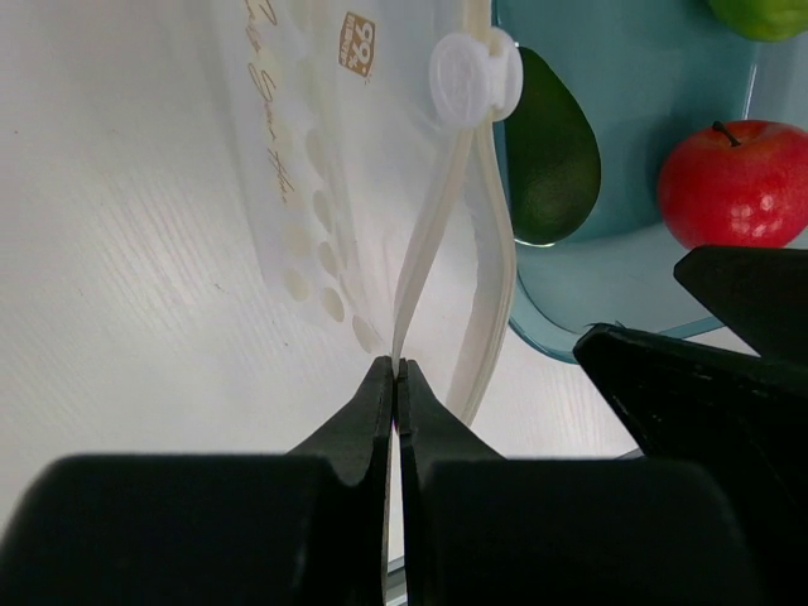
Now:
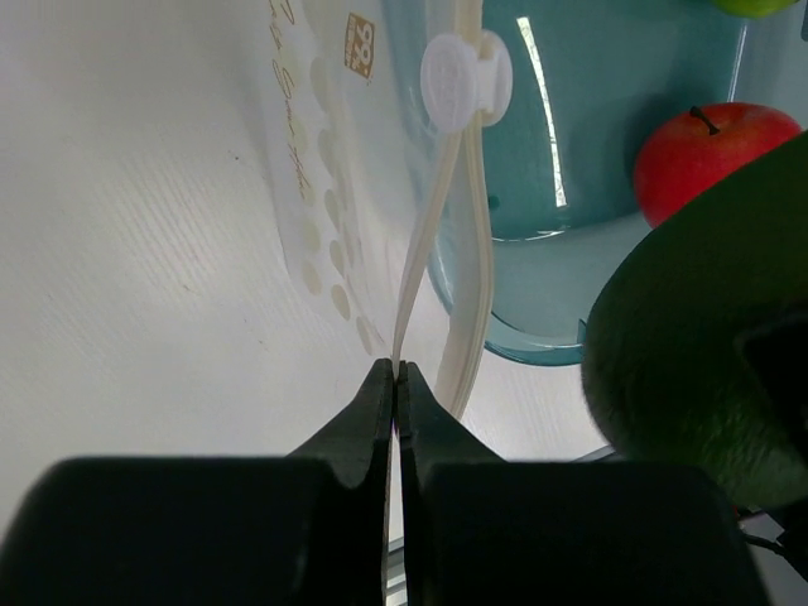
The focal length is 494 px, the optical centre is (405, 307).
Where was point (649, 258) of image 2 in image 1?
moved
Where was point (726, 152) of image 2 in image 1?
[751, 161]
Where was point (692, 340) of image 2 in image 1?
moved
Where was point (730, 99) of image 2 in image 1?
[745, 118]
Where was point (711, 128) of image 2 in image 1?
[733, 141]
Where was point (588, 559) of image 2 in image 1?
on the gripper
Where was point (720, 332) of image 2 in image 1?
moved
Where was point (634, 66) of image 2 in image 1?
[657, 84]
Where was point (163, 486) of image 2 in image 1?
on the gripper
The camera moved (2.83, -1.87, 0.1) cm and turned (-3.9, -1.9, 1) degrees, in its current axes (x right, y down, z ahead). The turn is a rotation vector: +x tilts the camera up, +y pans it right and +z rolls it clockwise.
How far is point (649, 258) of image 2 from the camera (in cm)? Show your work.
Match in image 1: it moved, so can't triangulate
Depth ≈ 9.1 cm
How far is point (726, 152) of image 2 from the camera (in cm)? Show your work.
Match in image 1: (751, 161)
Lens distortion: small
Without the rotation = (751, 161) rotated by (3.9, 1.9, -1) degrees = (782, 113)
Shift in x = 782 - 726 = 56 px
Pixels from centre = 782 - 405 = 377 px
Depth = (focal length * move right - pixels from centre * move ahead) / shift = (494 * 2.83 - 377 * 0.1) / 56 = (1398.02 - 37.7) / 56 = 1360.32 / 56 = 24.3 cm
